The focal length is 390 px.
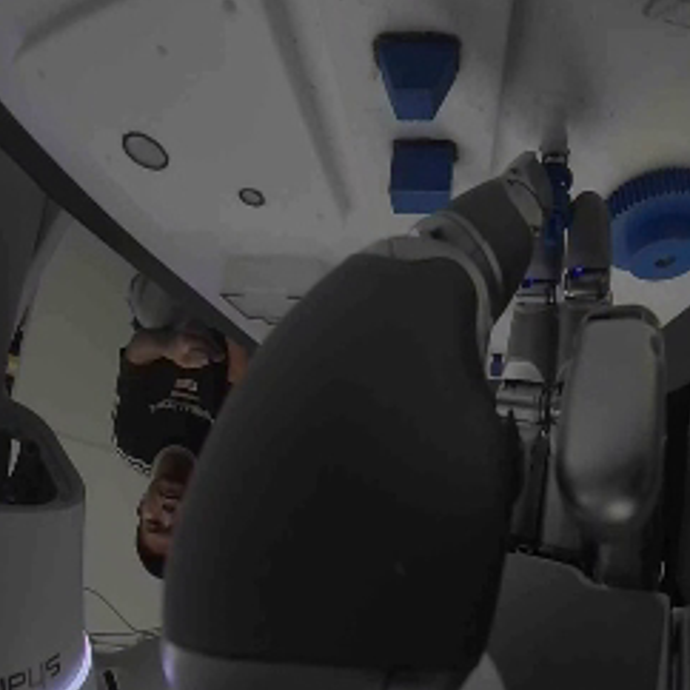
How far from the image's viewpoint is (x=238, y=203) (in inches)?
7.12

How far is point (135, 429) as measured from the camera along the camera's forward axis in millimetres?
1100

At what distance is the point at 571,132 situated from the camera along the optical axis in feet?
0.37

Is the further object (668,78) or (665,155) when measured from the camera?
(665,155)

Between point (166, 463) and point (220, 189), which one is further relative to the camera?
point (166, 463)

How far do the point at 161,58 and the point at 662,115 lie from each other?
17.2cm

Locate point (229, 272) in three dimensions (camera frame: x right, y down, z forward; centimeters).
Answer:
(-7.6, -3.7, 25.1)

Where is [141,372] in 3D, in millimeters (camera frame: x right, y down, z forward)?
(-617, 66, 1115)

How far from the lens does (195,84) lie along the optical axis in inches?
4.76

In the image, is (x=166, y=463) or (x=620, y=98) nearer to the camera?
(x=620, y=98)

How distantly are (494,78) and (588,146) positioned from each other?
50 millimetres

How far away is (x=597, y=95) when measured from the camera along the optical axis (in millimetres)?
96

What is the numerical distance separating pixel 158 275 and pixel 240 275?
0.385 ft

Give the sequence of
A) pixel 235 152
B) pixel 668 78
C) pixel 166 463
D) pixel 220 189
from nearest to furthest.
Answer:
pixel 668 78, pixel 235 152, pixel 220 189, pixel 166 463

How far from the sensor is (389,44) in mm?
94

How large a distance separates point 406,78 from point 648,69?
3.06 inches

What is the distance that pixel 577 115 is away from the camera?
0.10 m

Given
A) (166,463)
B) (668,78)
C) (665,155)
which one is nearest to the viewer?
(668,78)

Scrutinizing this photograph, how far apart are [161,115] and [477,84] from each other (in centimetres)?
11.7

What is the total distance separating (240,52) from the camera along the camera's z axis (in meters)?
0.11

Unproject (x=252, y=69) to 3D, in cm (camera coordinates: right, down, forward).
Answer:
(-3.3, -6.8, 11.2)

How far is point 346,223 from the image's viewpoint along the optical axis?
0.639 feet

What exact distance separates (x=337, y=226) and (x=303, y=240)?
0.04 m
